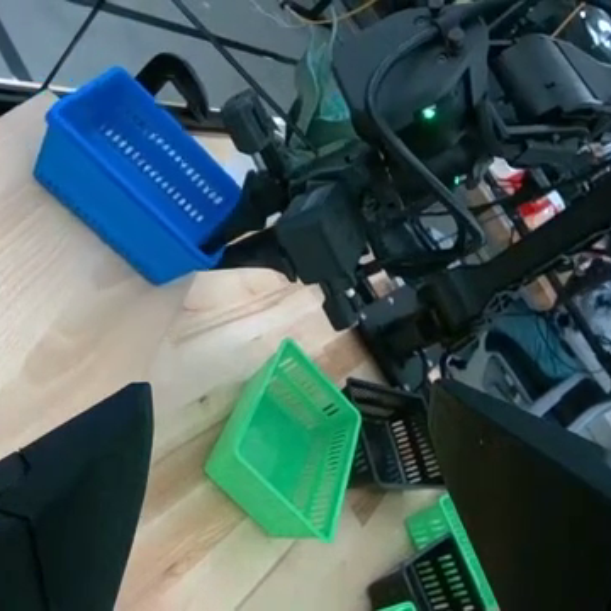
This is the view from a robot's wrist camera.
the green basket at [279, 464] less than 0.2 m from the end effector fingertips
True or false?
False.
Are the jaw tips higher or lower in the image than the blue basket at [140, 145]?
Lower.
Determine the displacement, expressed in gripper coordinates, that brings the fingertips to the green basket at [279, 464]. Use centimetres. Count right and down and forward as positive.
2.4, 25.5, 33.9
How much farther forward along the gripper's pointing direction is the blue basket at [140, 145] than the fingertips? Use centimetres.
39.3
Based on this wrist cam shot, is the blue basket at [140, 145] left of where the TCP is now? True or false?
True.
